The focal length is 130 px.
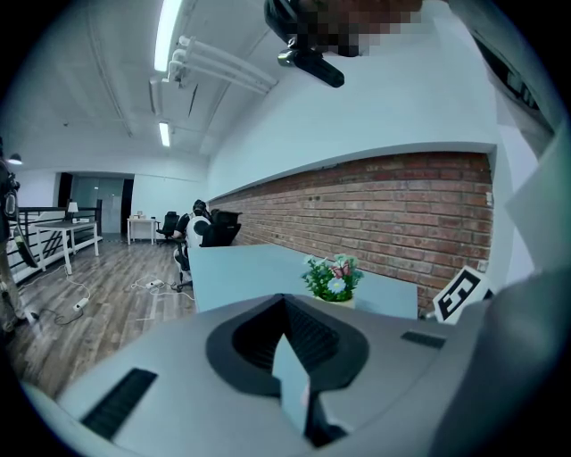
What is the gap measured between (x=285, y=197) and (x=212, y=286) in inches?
40.19

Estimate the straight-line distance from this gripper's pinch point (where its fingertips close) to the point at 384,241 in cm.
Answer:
75.9

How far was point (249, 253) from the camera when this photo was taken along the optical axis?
93.8 centimetres

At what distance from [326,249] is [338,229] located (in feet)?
0.56

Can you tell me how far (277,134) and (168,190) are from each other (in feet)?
14.45

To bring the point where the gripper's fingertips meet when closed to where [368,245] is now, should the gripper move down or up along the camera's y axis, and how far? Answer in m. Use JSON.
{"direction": "down", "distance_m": 0.054}

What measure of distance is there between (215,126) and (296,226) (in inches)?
130.03

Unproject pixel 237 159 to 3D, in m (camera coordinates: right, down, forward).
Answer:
(-0.756, -1.095, 1.949)

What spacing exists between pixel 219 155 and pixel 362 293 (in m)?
3.95

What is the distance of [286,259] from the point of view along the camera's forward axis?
885 mm

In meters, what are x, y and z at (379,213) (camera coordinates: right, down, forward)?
(0.535, -0.078, 0.666)

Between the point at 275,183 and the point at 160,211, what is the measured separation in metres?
4.37

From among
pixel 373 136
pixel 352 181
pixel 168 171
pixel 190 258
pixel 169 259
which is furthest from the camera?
pixel 168 171

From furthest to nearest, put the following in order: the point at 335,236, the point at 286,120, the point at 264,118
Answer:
1. the point at 264,118
2. the point at 286,120
3. the point at 335,236

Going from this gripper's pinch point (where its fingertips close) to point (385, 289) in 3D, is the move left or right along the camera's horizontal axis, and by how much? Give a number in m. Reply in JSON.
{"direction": "right", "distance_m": 0.431}

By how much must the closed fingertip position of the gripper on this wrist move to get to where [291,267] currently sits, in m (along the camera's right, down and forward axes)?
(0.027, 0.171, 0.627)

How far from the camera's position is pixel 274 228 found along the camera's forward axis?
1.41 metres

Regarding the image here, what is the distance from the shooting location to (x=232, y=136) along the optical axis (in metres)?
2.33

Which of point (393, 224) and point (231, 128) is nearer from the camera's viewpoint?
point (393, 224)

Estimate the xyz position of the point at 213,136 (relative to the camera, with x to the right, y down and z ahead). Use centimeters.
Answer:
(-191.5, -246.2, 294.5)

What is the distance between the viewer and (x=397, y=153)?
563 mm

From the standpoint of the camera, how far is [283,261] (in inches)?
32.33

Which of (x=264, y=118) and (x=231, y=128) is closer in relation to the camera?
(x=264, y=118)

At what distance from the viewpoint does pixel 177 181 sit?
3664 mm

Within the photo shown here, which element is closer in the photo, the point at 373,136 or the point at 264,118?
the point at 373,136

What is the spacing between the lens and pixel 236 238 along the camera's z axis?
7.276ft

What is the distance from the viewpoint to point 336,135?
0.71 m
